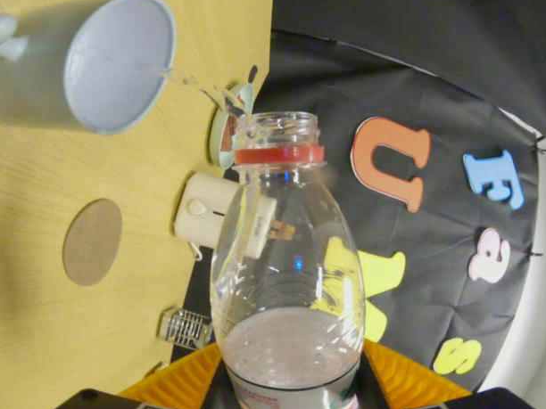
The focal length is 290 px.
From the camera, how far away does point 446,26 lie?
73.6 centimetres

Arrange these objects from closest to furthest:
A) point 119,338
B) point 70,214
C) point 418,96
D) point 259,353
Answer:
point 259,353 → point 70,214 → point 119,338 → point 418,96

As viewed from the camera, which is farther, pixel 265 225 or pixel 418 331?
pixel 418 331

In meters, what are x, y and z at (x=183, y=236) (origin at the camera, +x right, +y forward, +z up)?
(-0.155, 0.486, -0.062)

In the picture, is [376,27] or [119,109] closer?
[119,109]

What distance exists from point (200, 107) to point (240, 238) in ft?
1.449

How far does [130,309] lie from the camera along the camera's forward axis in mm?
386

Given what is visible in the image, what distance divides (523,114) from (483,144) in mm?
402

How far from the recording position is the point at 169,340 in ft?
1.627

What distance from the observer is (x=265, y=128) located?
3.79 inches

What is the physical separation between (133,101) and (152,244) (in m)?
0.350

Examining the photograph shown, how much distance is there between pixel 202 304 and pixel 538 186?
5.549ft

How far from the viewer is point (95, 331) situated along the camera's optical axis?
29.3cm

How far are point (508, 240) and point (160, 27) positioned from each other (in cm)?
142.7

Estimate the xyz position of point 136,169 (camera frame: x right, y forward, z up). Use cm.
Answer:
(-17.4, 34.1, 5.3)

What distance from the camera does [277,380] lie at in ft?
0.287

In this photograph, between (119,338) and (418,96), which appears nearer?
(119,338)

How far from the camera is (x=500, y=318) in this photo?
3.024 ft

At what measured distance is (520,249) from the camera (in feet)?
3.247

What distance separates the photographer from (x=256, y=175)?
99mm

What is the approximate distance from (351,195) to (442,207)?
1.230 ft

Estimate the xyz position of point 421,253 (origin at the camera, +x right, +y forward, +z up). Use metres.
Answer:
(0.512, 0.905, -0.189)

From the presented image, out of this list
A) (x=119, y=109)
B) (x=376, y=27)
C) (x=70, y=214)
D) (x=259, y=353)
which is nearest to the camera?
(x=259, y=353)
